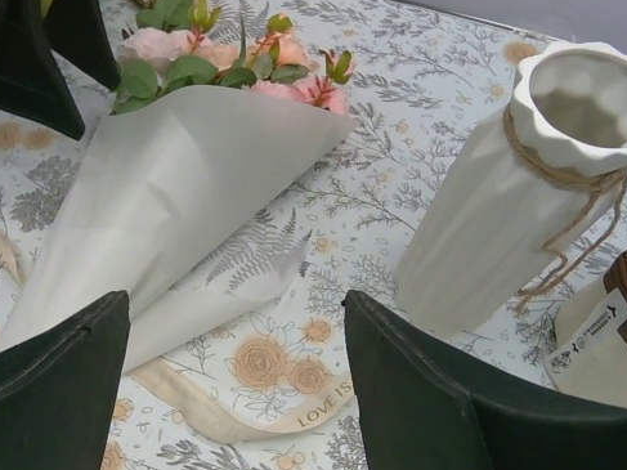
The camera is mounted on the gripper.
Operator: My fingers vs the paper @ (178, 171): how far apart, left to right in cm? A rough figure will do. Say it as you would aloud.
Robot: left five centimetres
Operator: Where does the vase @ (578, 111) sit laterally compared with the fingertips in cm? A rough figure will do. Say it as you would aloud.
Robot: right seventeen centimetres
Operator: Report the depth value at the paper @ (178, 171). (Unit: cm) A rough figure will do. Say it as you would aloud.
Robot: thirty-nine centimetres
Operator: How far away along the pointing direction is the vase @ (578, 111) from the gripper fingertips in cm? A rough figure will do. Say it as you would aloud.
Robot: thirteen centimetres
